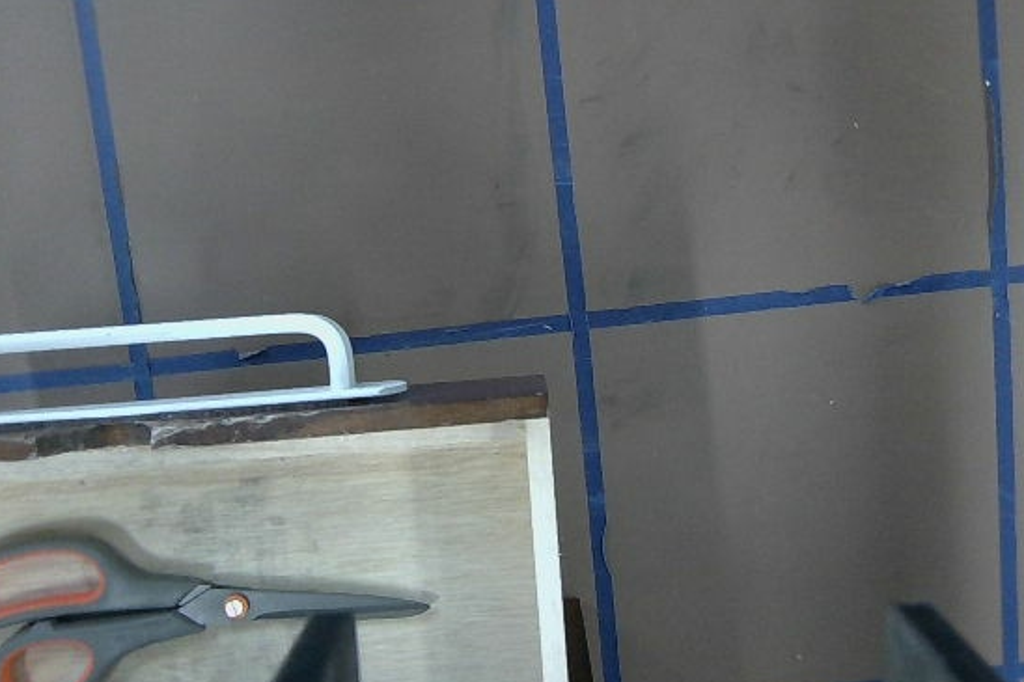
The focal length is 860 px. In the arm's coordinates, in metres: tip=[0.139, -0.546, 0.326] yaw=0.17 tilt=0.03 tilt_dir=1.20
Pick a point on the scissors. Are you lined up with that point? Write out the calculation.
Scissors: at (92, 606)
Going straight down, the gripper lands at: (564, 373)
Offset right in the image ≈ -0.202 m
Offset up in the image ≈ -0.077 m
Image right, in the arm's axes = (cos(yaw), sin(yaw)) = (cos(0.17), sin(0.17)) = (0.986, 0.169)
Image up, in the arm's axes = (-sin(yaw), cos(yaw)) = (-0.169, 0.986)
Move = offset right · image right + offset up · image up = -0.202 · (0.986, 0.169) + (-0.077) · (-0.169, 0.986) = (-0.186, -0.110) m
New position = tip + move = (0.139, -0.546) + (-0.186, -0.110) = (-0.047, -0.656) m
Distance to move = √((-0.186)² + (-0.110)²) = 0.216 m
Lined up (within 0.02 m)? 0.216 ≥ 0.02, so no
